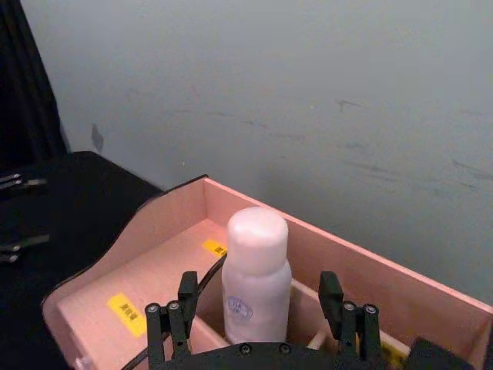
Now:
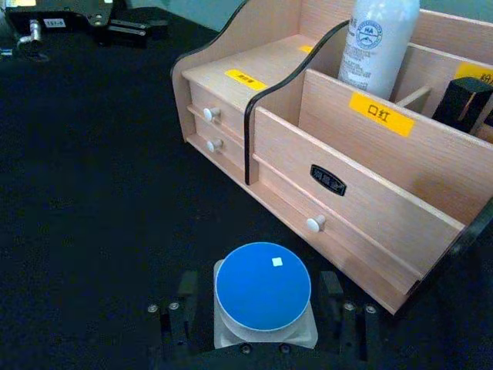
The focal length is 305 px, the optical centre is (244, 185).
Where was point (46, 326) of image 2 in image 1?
out of view
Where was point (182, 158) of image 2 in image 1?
out of view
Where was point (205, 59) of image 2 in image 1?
[88, 281]
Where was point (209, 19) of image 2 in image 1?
[137, 169]
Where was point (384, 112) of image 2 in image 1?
out of view
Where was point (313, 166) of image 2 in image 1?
out of view
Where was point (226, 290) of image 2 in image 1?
out of view
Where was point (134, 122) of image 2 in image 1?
[16, 335]
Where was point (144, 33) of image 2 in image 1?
[15, 257]
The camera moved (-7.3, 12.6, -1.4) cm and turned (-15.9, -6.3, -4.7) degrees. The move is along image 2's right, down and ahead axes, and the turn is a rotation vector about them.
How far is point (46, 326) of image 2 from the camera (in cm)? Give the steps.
Match in image 1: out of view, so can't triangulate
Depth: about 21.1 cm
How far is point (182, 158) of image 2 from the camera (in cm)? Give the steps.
Match in image 1: out of view, so can't triangulate
Depth: about 33.9 cm
